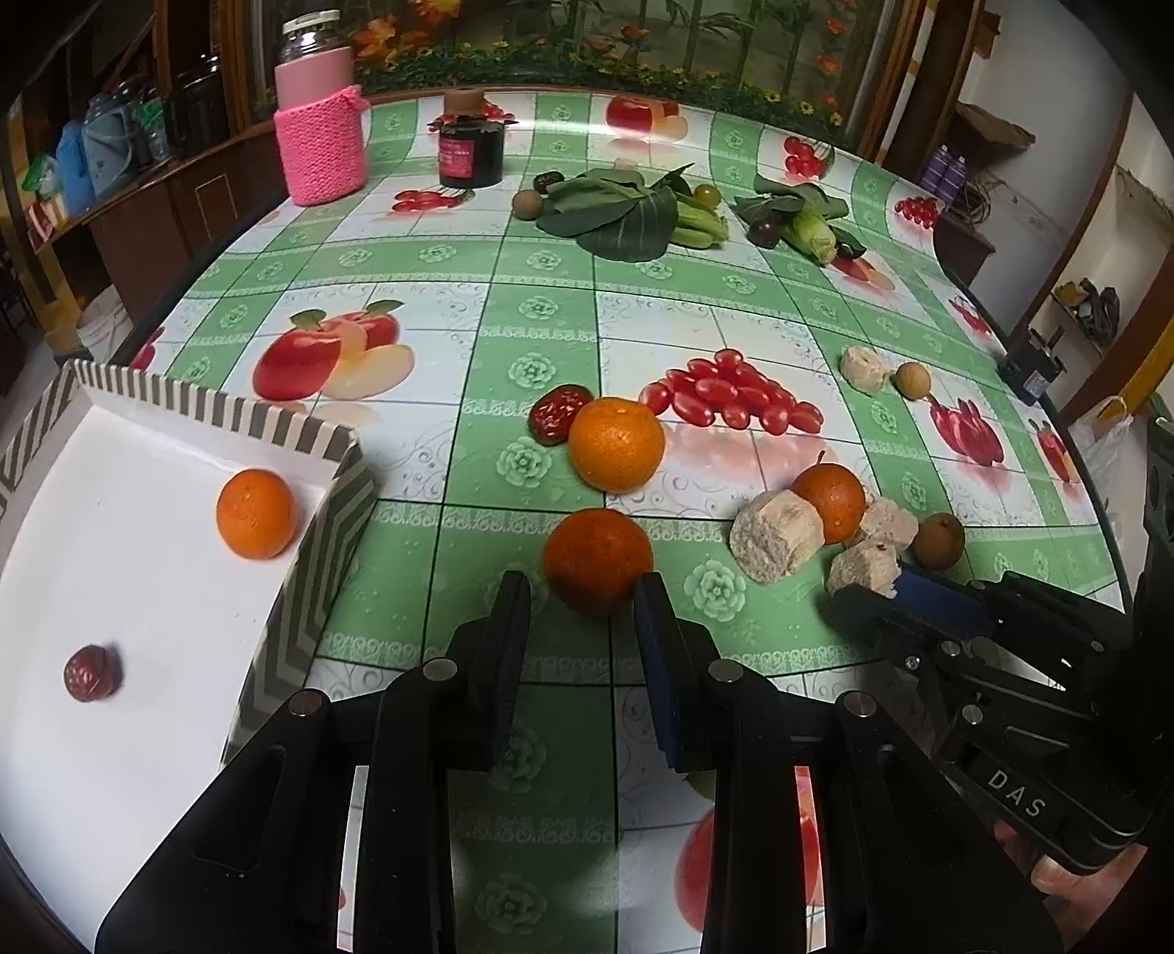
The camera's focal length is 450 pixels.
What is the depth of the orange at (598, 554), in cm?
13.6
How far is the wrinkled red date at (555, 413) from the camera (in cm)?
17.6
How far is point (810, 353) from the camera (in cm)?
23.6
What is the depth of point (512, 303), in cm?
22.6
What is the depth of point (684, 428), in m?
0.190
